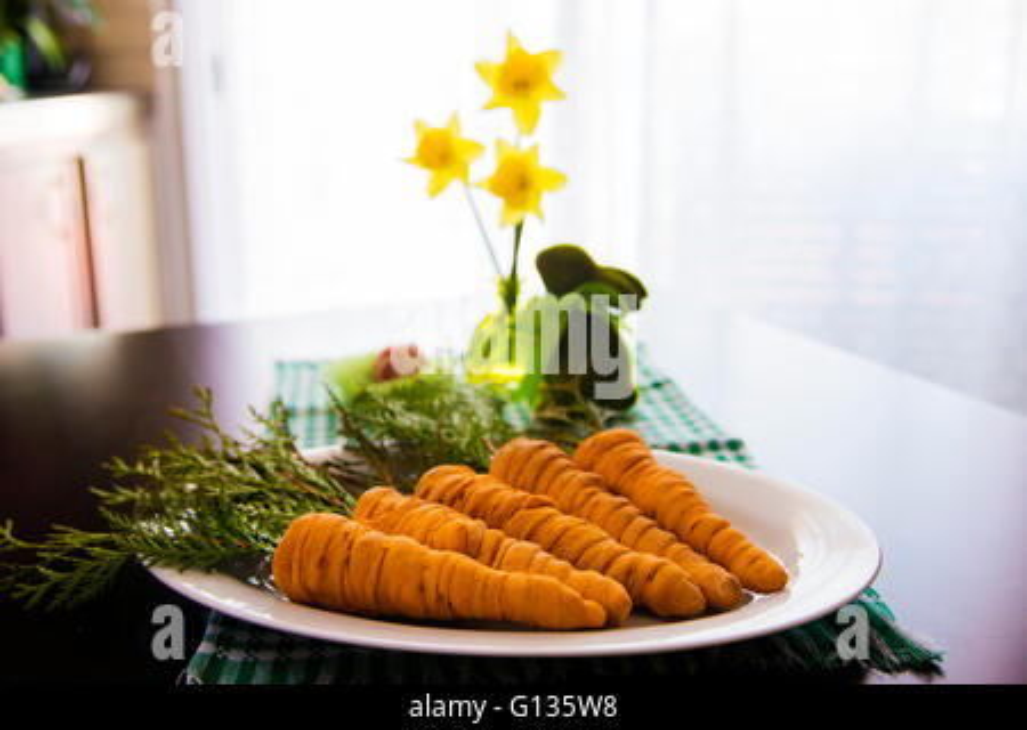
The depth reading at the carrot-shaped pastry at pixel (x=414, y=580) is 0.769 meters.
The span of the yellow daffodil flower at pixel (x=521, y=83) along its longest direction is 0.060 meters.
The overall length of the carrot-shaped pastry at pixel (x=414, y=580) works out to 0.154 meters.
